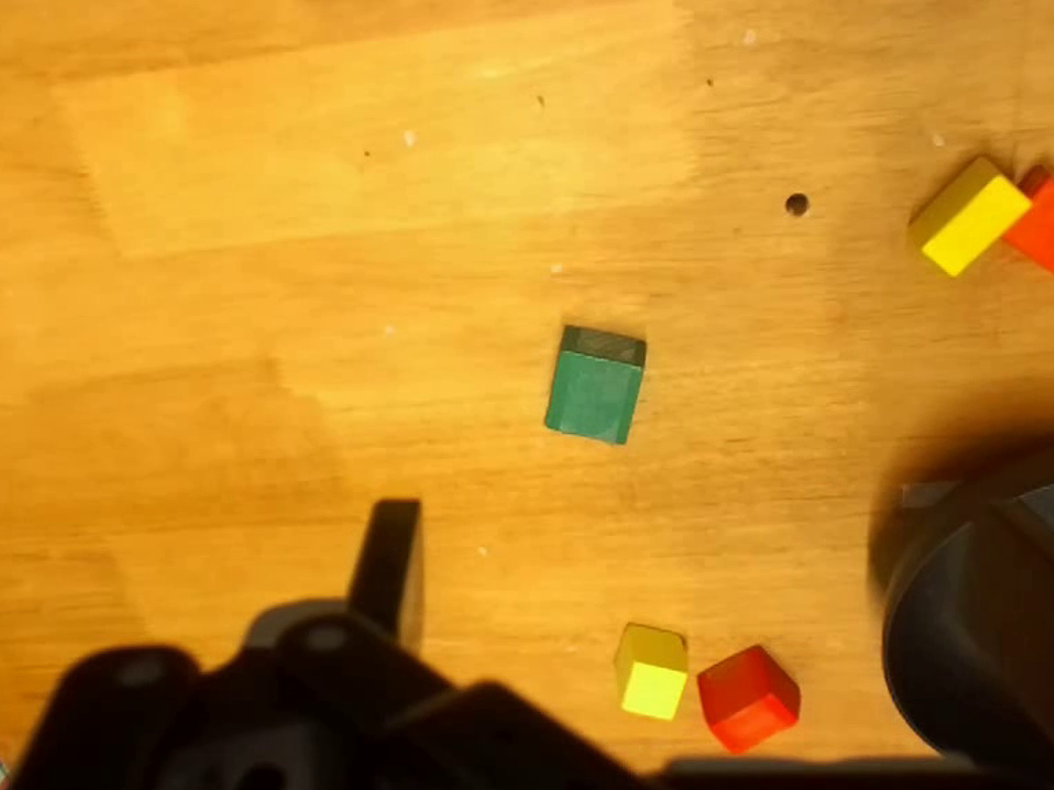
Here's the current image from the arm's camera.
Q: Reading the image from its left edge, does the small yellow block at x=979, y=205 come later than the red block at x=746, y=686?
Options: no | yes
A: yes
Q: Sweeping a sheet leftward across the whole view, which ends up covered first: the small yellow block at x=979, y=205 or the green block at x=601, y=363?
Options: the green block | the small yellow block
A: the small yellow block
